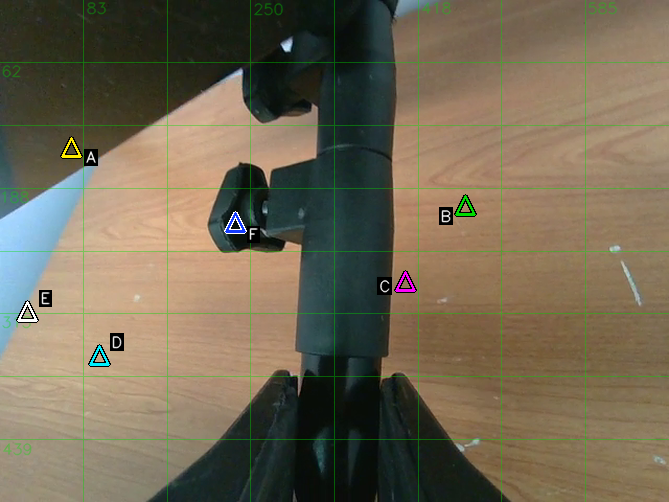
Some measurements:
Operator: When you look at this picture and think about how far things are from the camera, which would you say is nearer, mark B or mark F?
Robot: mark F
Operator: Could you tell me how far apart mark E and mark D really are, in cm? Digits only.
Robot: 19.4
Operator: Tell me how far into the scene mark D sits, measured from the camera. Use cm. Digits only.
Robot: 38.4
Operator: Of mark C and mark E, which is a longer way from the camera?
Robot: mark E
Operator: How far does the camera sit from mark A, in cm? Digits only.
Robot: 9.5
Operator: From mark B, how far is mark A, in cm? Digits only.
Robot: 22.3
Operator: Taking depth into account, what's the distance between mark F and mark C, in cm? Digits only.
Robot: 16.6
